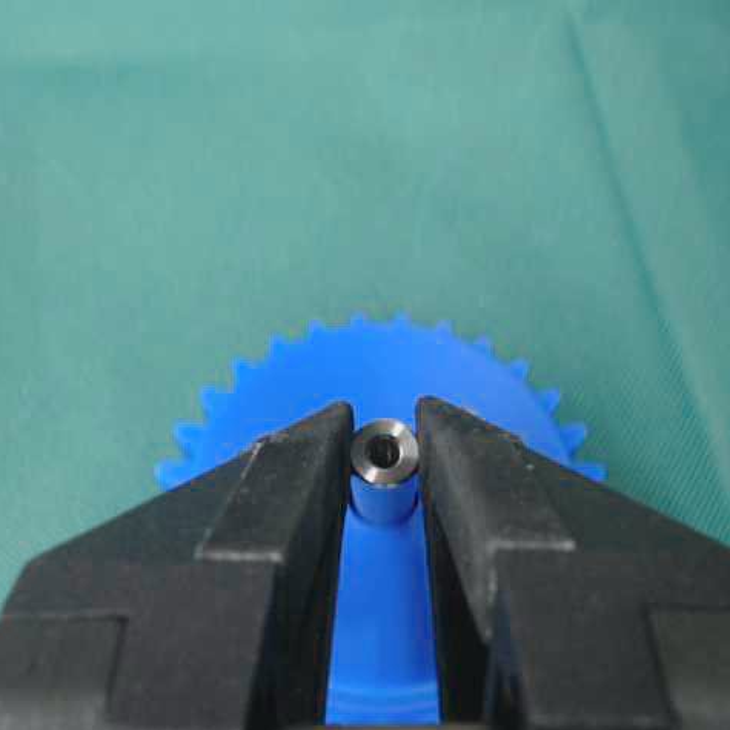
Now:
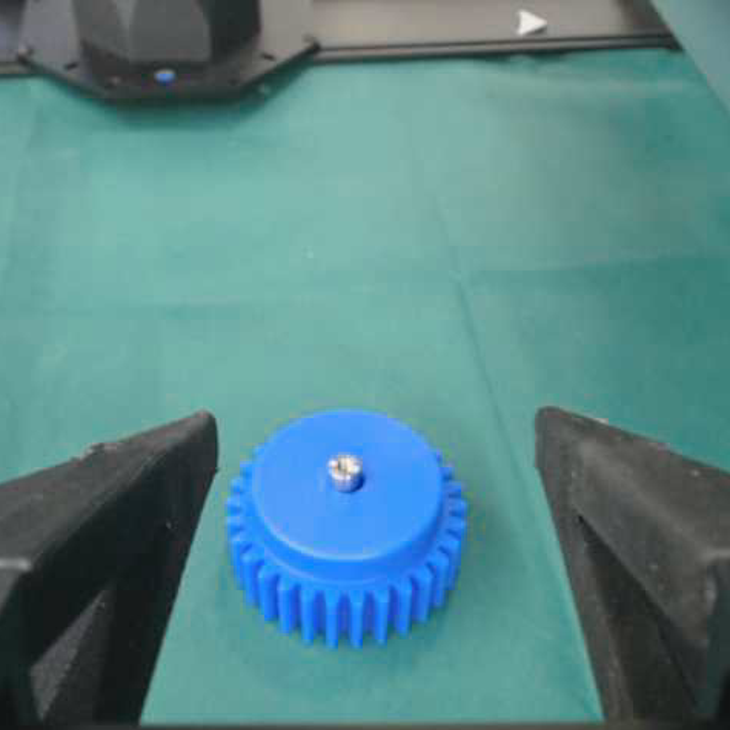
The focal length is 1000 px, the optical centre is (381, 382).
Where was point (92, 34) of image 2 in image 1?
out of view
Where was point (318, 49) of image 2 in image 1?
out of view
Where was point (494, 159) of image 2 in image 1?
out of view
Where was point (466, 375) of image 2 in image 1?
[581, 194]
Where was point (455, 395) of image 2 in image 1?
[562, 240]
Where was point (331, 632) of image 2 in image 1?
out of view
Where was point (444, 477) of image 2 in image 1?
hidden
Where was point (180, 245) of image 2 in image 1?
out of view
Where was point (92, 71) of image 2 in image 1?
out of view
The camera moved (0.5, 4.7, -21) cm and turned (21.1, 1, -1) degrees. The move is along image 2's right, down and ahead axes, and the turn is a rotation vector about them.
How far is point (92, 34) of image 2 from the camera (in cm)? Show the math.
Same point in image 1: out of view, so can't triangulate
Depth by eye ~ 62.1 cm
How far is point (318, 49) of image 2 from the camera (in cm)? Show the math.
Same point in image 1: out of view, so can't triangulate
Depth by eye ~ 64.0 cm
